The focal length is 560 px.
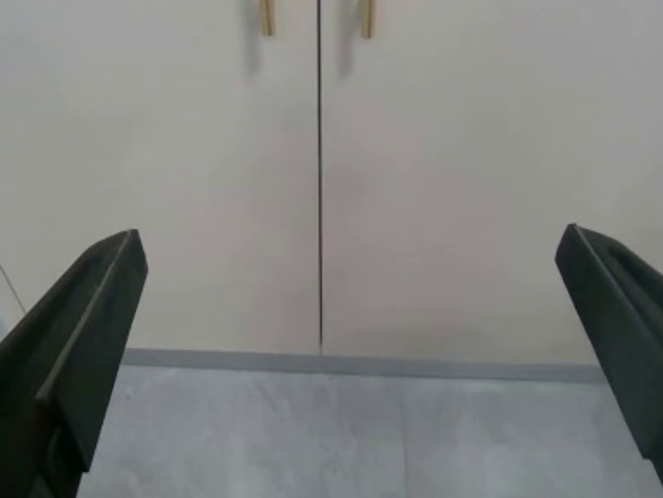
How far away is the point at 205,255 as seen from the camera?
2.120 feet

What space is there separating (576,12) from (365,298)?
1.250 ft

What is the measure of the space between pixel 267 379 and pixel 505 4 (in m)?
0.64

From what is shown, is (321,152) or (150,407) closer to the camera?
(321,152)

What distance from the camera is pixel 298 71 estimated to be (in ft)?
1.62

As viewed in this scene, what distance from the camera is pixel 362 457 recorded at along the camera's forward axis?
79.6 cm

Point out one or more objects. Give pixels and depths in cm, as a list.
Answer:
- double cabinet doors (319,143): 54.7 cm

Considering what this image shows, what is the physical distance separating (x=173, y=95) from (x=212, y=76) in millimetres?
43

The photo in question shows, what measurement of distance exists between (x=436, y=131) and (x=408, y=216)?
0.344ft

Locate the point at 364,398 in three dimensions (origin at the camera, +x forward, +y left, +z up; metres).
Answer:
(0.863, -0.051, -0.233)

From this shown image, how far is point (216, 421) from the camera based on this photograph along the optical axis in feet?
2.74

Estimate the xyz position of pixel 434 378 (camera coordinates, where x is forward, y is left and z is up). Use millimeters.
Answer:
(881, -164, -204)

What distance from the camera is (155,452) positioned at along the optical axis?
0.80m

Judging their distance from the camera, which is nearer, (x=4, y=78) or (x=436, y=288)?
(x=4, y=78)

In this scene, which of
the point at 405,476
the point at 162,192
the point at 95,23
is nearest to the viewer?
the point at 95,23

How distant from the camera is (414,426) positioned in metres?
0.83

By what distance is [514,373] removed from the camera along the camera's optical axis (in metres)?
0.88

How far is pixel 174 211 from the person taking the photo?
601 mm
